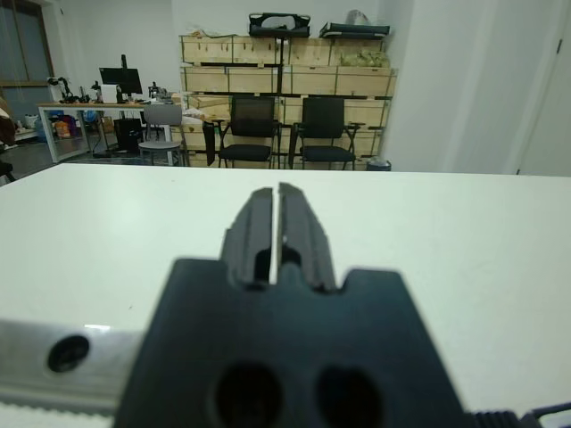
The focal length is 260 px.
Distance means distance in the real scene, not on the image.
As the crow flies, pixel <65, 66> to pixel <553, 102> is 5.16 metres.
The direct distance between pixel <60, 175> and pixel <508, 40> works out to 2.36 metres.
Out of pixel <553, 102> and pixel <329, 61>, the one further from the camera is pixel <329, 61>.
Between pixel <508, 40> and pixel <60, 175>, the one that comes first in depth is pixel <60, 175>.
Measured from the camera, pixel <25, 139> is 3.28 metres away.
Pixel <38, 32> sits 3.49 metres from the camera.
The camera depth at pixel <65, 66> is 3.58 metres.
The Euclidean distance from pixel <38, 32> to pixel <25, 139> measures 1.58 metres.
